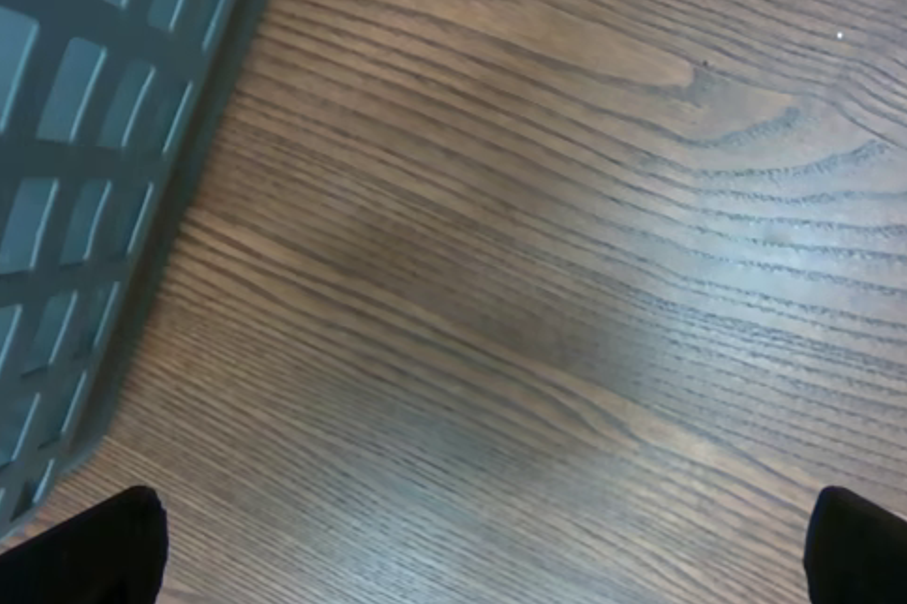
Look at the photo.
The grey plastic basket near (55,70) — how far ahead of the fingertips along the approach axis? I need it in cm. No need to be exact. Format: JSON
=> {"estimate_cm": 8}
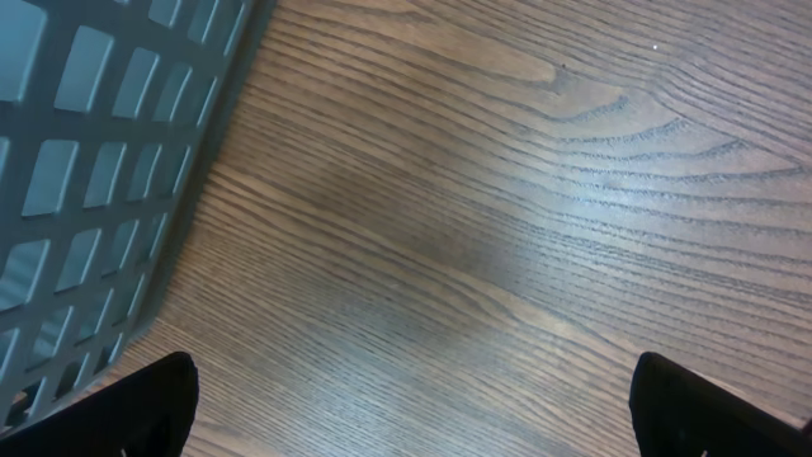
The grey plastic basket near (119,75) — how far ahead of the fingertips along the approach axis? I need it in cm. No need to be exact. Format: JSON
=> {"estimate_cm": 8}
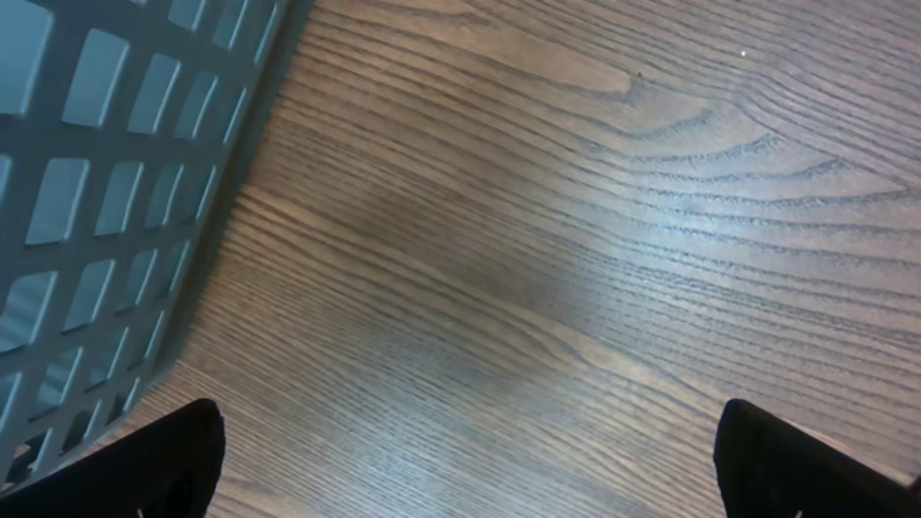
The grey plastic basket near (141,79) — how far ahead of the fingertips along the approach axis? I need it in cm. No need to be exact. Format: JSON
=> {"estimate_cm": 8}
